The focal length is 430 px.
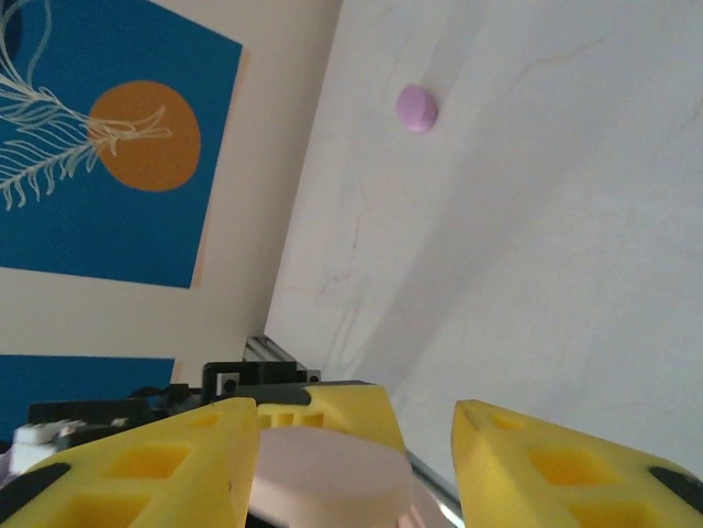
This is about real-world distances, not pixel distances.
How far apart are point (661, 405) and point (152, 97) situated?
70.7 centimetres

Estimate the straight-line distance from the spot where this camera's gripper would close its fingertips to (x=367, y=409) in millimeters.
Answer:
61

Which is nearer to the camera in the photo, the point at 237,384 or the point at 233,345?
the point at 237,384

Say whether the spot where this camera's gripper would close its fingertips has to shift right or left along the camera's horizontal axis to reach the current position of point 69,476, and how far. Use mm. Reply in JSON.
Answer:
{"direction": "left", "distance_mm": 41}

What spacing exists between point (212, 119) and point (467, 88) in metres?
0.42

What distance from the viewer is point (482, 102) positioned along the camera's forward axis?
452mm

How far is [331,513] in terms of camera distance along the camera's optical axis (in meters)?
0.10

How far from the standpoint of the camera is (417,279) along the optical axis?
489 millimetres

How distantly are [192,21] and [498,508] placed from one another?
761 mm

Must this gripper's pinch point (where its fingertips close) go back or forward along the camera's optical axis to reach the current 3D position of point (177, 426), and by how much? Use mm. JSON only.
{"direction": "back", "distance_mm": 18}

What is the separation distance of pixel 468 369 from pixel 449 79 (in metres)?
0.32

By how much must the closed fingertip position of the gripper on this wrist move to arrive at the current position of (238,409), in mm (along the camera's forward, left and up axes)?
(-11, 23, 6)

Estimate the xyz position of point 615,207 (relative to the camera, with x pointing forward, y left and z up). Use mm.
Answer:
(333, -207, 44)

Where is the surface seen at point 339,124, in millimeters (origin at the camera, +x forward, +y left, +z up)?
(670, 15, 216)

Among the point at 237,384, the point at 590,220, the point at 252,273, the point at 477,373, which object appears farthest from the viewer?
the point at 252,273

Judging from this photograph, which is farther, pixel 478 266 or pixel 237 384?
pixel 478 266

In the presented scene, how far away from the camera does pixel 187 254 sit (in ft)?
2.35

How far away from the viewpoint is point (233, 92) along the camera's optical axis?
2.325ft

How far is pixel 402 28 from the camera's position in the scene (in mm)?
581

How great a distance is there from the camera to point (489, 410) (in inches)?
3.27

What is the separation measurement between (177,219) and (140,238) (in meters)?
0.06

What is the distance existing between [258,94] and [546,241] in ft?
1.82

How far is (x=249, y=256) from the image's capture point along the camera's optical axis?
2.558 feet

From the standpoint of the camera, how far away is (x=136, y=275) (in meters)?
0.68

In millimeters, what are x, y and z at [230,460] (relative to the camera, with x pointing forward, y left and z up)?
(74, 21, -34)

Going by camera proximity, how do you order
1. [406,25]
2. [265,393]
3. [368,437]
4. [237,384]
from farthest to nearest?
[406,25] > [237,384] > [265,393] > [368,437]

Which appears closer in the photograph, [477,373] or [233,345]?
[477,373]
